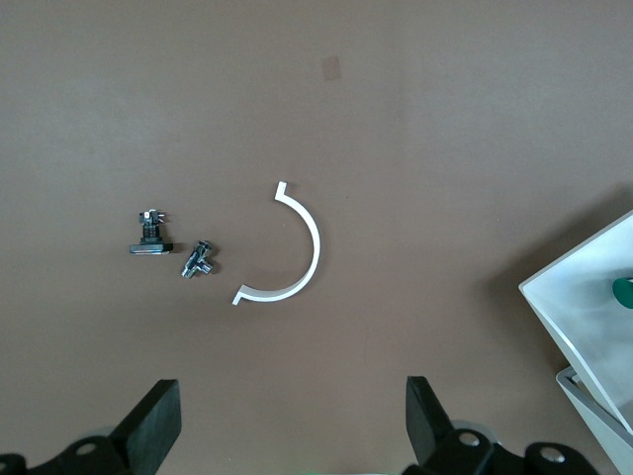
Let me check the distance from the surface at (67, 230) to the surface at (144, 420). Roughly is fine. Looks like 564 mm.
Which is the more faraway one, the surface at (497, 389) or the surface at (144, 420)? The surface at (497, 389), by depth.
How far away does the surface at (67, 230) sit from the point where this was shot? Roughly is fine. Roughly 575 mm.
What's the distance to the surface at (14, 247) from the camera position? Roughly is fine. Depth: 584 mm.
